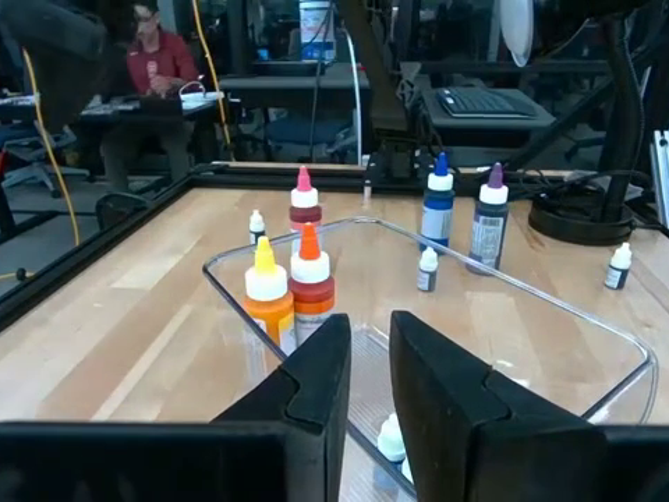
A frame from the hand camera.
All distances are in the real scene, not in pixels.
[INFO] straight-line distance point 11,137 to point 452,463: 3.847 meters
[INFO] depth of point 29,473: 0.035 meters
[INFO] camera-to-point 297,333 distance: 0.329 meters
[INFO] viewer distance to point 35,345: 0.385 meters
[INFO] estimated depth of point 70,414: 0.313 meters
